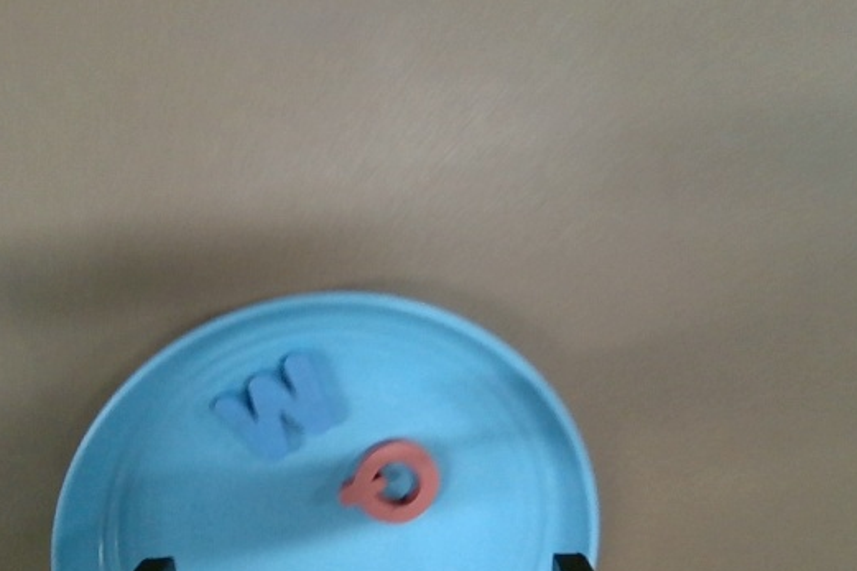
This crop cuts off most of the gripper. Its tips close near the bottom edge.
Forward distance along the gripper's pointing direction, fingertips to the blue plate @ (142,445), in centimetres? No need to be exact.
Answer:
about 7 centimeters
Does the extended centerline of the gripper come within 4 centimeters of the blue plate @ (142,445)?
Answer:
no
